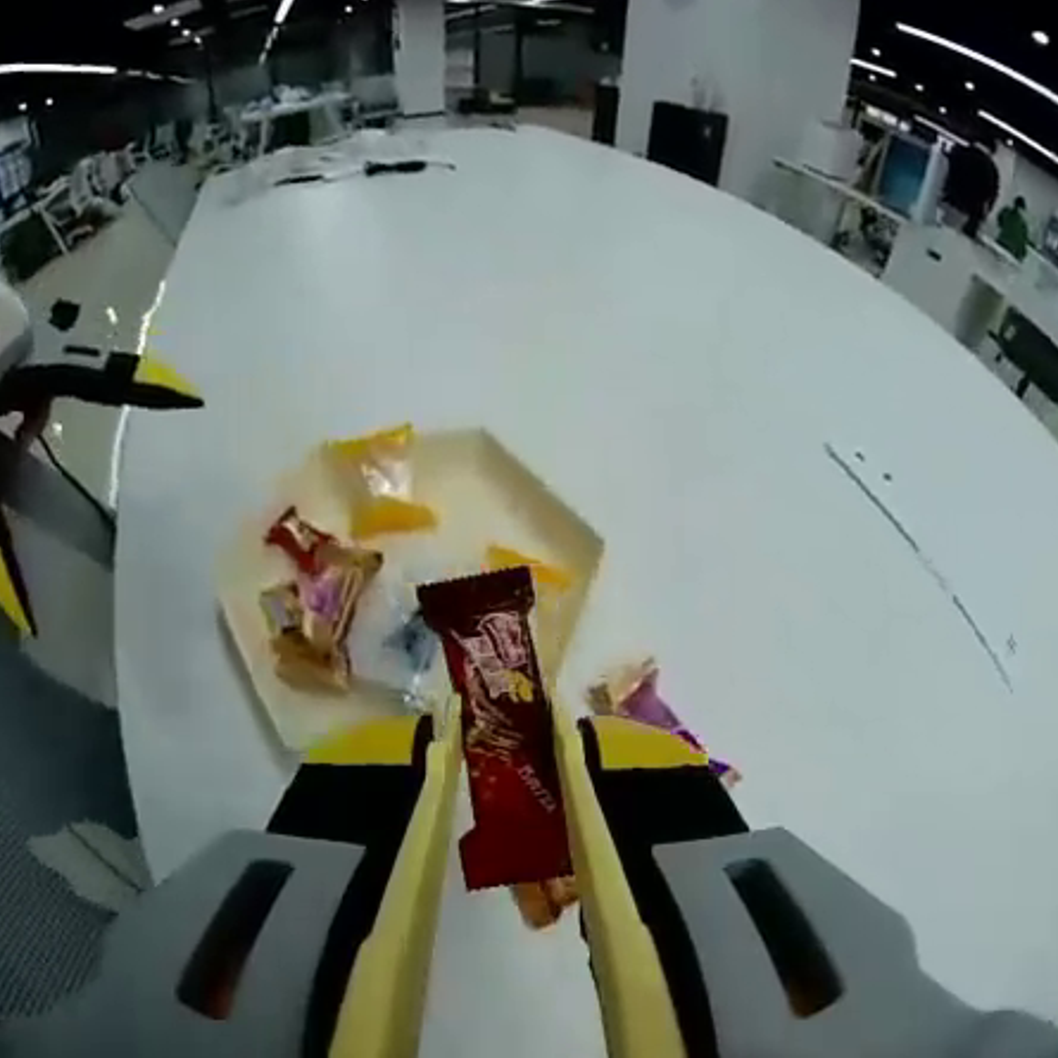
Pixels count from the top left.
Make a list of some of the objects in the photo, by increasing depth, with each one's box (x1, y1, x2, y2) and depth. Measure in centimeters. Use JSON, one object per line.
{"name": "clear plastic packet", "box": [347, 556, 449, 713], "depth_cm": 24.7}
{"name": "yellow candy wrapper", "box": [485, 544, 573, 597], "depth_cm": 26.9}
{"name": "yellow candy wrapper", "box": [328, 423, 437, 540], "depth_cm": 30.7}
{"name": "beige hexagonal tray", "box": [216, 430, 604, 751], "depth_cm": 32.9}
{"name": "computer monitor", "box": [647, 102, 728, 185], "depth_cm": 200.8}

